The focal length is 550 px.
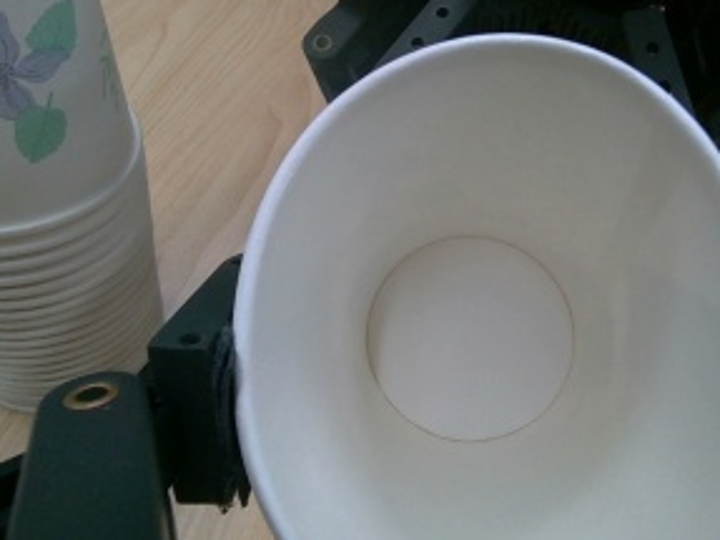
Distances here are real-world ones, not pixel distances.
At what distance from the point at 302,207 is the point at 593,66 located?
46 mm

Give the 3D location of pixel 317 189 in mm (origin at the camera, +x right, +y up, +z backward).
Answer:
(-6, 12, -81)

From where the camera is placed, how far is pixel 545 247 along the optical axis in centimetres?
11.2

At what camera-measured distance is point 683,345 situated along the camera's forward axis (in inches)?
3.09

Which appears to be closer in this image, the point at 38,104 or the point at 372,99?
the point at 372,99

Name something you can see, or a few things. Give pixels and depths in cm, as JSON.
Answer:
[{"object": "paper cup", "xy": [482, 337], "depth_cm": 12.5}]

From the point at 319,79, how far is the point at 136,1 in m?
0.331

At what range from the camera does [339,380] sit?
102 millimetres

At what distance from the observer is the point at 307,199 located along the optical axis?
0.263 ft

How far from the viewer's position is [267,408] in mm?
77

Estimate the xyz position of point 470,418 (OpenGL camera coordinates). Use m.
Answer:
(0.026, -0.035, -0.126)

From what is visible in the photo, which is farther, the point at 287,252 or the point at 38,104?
the point at 38,104

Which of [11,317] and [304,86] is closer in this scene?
[11,317]

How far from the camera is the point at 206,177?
0.309 meters

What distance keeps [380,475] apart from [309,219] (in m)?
0.045

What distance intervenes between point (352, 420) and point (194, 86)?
0.311 metres

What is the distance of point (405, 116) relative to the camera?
0.083 metres

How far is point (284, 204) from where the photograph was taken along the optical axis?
7.6 centimetres
